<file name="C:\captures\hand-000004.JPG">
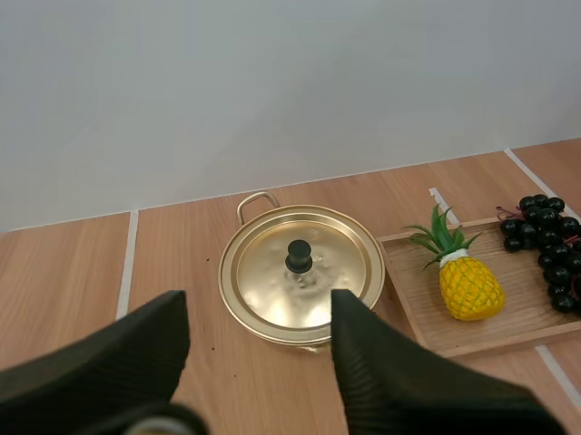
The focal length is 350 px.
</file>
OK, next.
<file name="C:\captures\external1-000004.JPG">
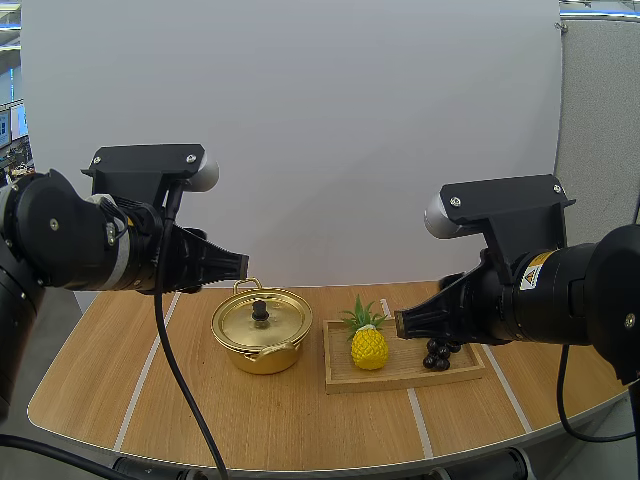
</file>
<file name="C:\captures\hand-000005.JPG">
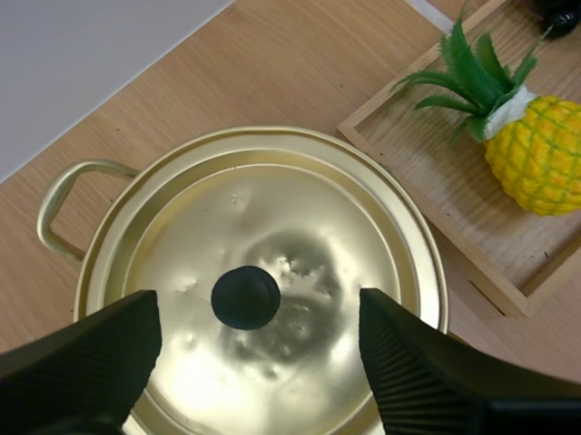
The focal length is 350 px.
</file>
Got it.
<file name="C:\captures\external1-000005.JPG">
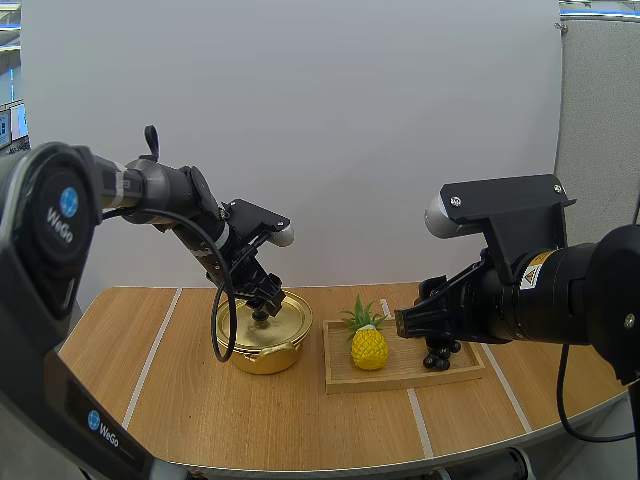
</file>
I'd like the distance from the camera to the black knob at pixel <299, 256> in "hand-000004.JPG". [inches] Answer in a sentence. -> Looking through the camera, the black knob at pixel <299, 256> in "hand-000004.JPG" is about 13.4 inches away.
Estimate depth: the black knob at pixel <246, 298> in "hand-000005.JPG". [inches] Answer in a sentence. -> Measured from the camera, the black knob at pixel <246, 298> in "hand-000005.JPG" is 5.3 inches away.
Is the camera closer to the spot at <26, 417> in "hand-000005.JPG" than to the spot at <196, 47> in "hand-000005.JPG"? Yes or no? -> yes
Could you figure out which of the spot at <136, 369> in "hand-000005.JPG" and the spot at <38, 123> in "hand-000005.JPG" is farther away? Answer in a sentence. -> Between the spot at <136, 369> in "hand-000005.JPG" and the spot at <38, 123> in "hand-000005.JPG", the object deeper in the scene is the spot at <38, 123> in "hand-000005.JPG".
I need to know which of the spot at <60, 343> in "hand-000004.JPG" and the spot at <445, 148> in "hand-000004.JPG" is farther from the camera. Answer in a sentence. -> Comparing the spot at <60, 343> in "hand-000004.JPG" with the spot at <445, 148> in "hand-000004.JPG", the object at greater depth is the spot at <445, 148> in "hand-000004.JPG".
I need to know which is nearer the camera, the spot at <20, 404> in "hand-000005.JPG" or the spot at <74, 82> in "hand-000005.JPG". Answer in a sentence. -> For the spot at <20, 404> in "hand-000005.JPG" versus the spot at <74, 82> in "hand-000005.JPG", closer to the camera is the spot at <20, 404> in "hand-000005.JPG".
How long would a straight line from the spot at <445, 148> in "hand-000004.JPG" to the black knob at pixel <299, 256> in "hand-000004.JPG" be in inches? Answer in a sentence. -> The black knob at pixel <299, 256> in "hand-000004.JPG" lies at a distance from the spot at <445, 148> in "hand-000004.JPG" of about 14.0 inches.
